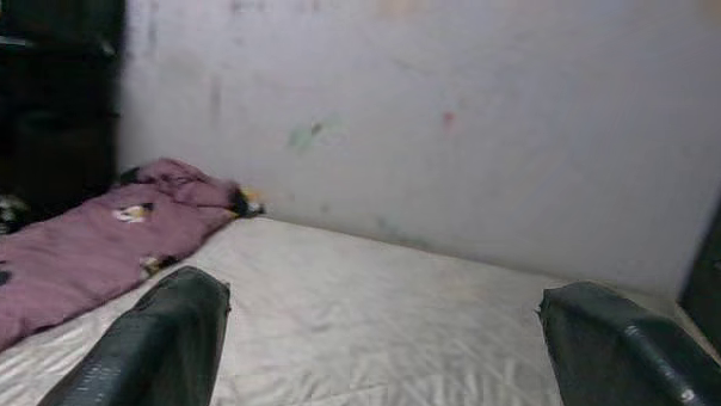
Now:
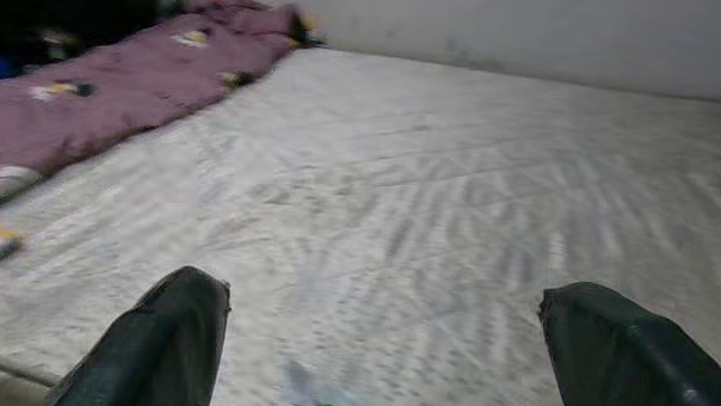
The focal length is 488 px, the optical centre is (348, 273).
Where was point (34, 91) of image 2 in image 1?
out of view
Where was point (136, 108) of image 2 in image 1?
[41, 303]
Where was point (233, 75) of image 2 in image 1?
[154, 260]
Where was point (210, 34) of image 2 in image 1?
[151, 208]
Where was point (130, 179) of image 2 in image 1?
out of view
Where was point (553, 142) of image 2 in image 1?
[448, 346]
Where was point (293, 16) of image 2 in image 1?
[233, 189]
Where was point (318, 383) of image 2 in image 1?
out of view
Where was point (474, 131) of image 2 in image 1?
[373, 331]
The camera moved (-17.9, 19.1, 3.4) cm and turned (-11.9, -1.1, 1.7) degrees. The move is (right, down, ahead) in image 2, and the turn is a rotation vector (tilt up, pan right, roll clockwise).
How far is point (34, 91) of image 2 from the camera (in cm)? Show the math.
Same point in image 1: out of view, so can't triangulate
Depth by eye ≈ 96.5 cm
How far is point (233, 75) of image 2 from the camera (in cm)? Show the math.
Same point in image 1: (154, 260)
Lens distortion: small
Corrected for the turn = (154, 260) rotated by (11.9, 1.1, -1.7) degrees = (158, 163)
Disparity in y = 163 − 75 = 88 px
Pixels from centre = 163 − 273 = -110 px
Depth = (focal length × move down − pixels from centre × move ahead) / disparity = (488 × 19.1 − (-110) × 3.4) / 88 = (9320.8 − (-374)) / 88 = 9694.8 / 88 = 110.2 cm
